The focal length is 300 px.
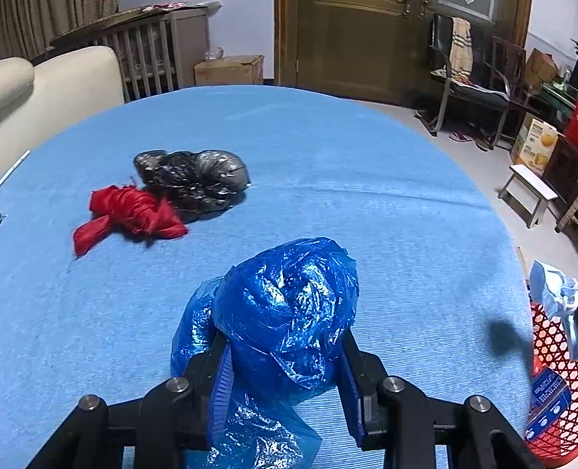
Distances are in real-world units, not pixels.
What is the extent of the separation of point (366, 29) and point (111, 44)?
1960mm

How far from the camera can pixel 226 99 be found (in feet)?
1.81

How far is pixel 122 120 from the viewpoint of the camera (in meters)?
0.50

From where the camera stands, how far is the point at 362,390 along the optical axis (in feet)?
0.24

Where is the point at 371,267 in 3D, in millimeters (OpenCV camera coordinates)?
(69, 27, 240)

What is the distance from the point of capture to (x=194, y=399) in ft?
0.23

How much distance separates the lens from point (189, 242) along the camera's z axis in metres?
0.26

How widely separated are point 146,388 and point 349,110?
1.725ft

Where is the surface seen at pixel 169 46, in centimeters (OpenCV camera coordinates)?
(-77.6, -127.5, 157.6)

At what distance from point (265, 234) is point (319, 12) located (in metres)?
2.47

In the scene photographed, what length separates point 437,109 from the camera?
2.20 m

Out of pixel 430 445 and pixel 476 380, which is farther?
pixel 476 380

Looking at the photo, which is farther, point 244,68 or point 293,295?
point 244,68

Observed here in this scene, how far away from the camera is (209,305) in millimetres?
121

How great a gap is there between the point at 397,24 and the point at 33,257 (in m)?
2.69

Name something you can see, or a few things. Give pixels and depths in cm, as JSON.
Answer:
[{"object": "black plastic bag", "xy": [195, 178], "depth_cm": 26.9}, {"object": "red plastic bag", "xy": [127, 217], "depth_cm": 24.7}, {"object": "crumpled blue plastic bag", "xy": [282, 323], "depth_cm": 9.7}]

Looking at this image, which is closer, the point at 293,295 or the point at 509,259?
the point at 293,295

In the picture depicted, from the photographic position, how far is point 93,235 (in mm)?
247
